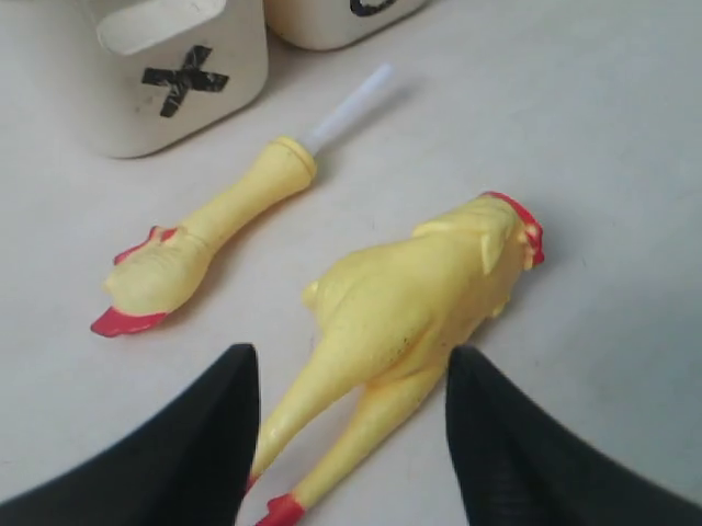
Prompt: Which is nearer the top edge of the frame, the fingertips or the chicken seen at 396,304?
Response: the chicken seen at 396,304

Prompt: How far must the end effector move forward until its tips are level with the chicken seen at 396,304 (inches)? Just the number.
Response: 4

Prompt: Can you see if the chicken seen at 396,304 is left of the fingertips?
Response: no

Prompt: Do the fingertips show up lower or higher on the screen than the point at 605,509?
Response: higher

